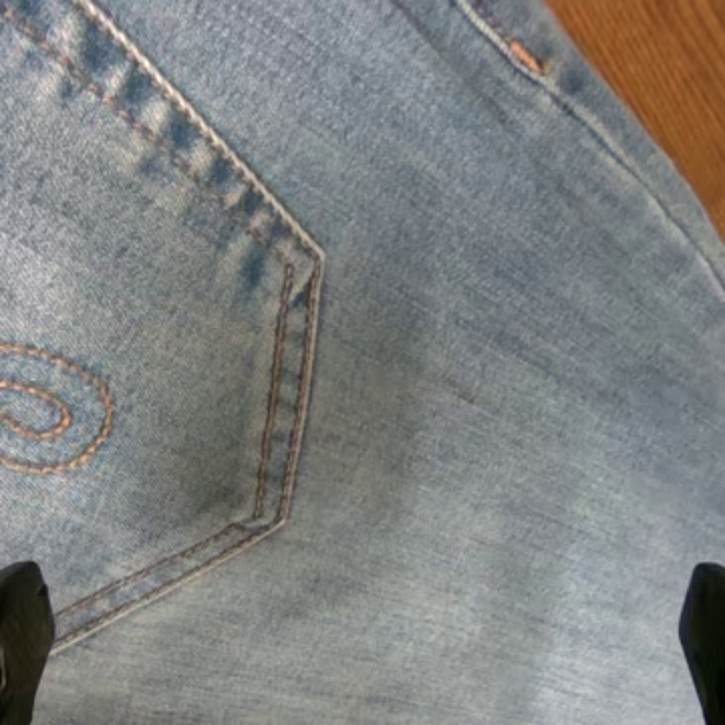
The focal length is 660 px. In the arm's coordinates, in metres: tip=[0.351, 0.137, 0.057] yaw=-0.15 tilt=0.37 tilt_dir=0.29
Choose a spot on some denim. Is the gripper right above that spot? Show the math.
Denim: at (246, 319)
Going straight down, the gripper lands at: (272, 419)
Offset right in the image ≈ -0.005 m
Offset up in the image ≈ 0.026 m
Image right, in the arm's axes = (cos(yaw), sin(yaw)) = (cos(-0.15), sin(-0.15)) = (0.989, -0.149)
Image up, in the arm's axes = (-sin(yaw), cos(yaw)) = (0.149, 0.989)
Move = offset right * image right + offset up * image up = -0.005 * (0.989, -0.149) + 0.026 * (0.149, 0.989) = (-0.001, 0.026) m
Goal = tip + move = (0.351, 0.137) + (-0.001, 0.026) = (0.350, 0.163) m
Length of the move = sqrt((-0.001)^2 + 0.026^2) = 0.026 m
Lined up (within 0.02 m)? 0.026 >= 0.02, so no
